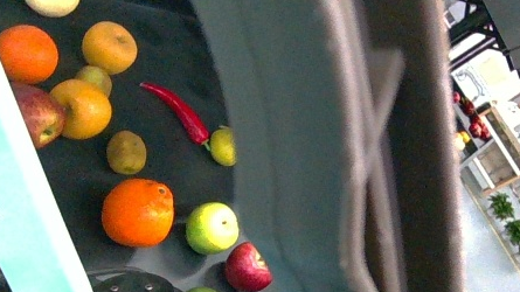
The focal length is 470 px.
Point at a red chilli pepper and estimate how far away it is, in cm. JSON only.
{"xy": [178, 112], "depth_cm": 83.7}
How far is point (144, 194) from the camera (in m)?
0.600
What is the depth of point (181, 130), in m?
0.837
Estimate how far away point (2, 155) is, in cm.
19.0
